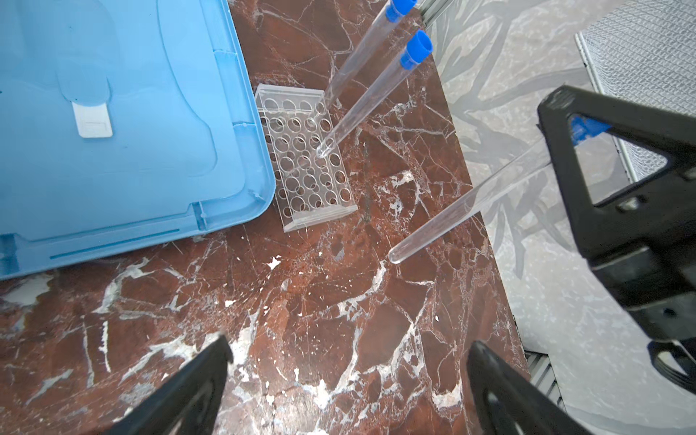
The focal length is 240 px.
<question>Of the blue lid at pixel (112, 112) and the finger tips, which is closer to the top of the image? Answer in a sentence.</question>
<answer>The blue lid at pixel (112, 112) is closer to the top edge than the finger tips.</answer>
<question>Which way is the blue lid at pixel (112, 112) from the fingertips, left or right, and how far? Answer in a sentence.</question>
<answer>Measured sideways from the fingers, the position of the blue lid at pixel (112, 112) is 18.3 cm to the left.</answer>
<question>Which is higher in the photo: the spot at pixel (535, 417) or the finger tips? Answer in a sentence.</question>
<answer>In the photo, the finger tips appear higher than the spot at pixel (535, 417).</answer>
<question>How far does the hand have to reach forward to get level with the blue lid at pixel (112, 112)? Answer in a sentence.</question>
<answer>Looking down the gripper's axis, the fingertips are behind the blue lid at pixel (112, 112) by 14.9 cm.</answer>
